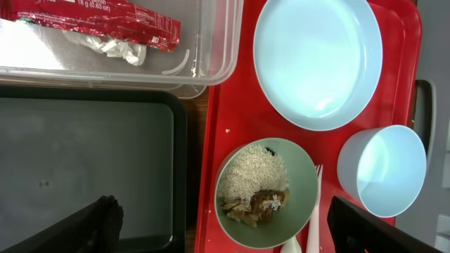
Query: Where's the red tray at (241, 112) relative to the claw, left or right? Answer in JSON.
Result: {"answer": "right"}
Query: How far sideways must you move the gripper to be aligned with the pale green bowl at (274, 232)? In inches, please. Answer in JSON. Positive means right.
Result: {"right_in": 2.2}
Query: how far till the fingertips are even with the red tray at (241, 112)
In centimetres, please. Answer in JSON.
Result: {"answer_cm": 17.9}
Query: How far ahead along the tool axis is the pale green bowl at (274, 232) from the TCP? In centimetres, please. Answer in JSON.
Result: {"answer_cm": 10.9}
